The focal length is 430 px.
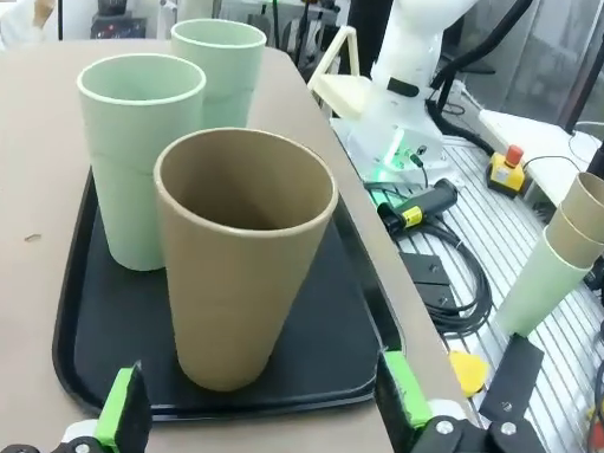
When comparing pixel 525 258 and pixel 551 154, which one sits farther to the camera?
pixel 551 154

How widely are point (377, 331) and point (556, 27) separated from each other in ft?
10.70

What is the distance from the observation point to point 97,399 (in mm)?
244

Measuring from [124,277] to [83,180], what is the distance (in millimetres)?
148

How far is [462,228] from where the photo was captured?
0.74 m

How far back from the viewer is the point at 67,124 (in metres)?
0.48

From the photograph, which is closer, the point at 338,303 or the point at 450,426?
the point at 450,426

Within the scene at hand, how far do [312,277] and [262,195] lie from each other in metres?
0.15

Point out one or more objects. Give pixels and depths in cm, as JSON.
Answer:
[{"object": "tan cup", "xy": [245, 259], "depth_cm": 17.5}]

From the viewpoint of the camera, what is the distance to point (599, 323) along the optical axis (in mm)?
633

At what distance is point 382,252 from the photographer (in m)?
0.42

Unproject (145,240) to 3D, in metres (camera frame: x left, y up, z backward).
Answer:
(0.119, -0.011, -0.312)

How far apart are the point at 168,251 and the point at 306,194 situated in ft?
0.26

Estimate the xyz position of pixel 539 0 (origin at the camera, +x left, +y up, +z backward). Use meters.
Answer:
(-1.862, 1.718, -2.619)

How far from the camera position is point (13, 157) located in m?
0.41

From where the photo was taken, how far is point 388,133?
78.6 cm

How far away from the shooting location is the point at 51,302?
0.962 feet

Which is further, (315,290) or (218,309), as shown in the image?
(315,290)
